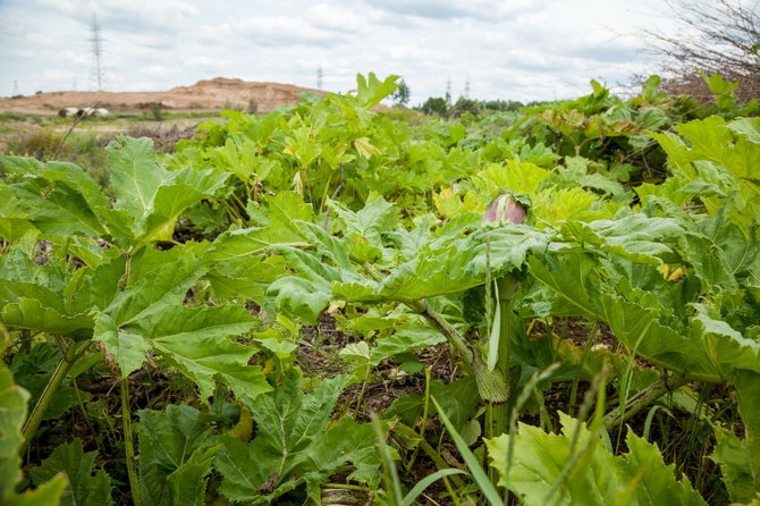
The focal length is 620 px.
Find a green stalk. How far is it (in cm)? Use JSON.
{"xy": [504, 347], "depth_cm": 148.3}
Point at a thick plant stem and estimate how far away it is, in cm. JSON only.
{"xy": [462, 346], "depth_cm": 145.1}
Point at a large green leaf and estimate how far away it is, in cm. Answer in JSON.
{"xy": [208, 346], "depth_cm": 139.0}
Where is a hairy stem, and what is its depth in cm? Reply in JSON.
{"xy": [48, 395], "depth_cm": 141.0}
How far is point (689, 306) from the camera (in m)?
1.530
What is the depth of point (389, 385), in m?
2.148
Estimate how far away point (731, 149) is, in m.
1.583
